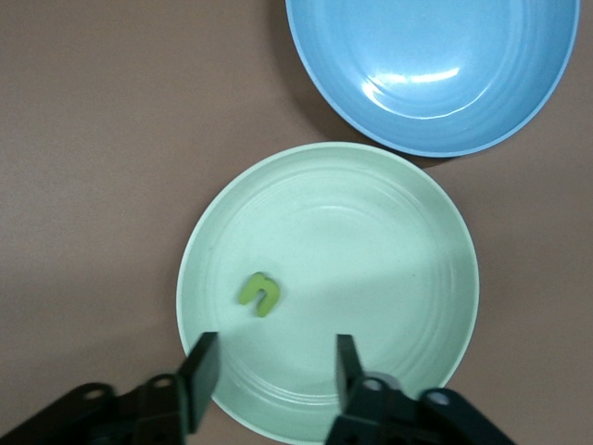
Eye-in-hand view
Should a rope on the blue plate @ (435, 78) be pulled rightwards to centre it in the frame? -> no
Trimming one side off the image so that the part of the blue plate @ (435, 78) is cut out, which side goes, the right or left? -> right
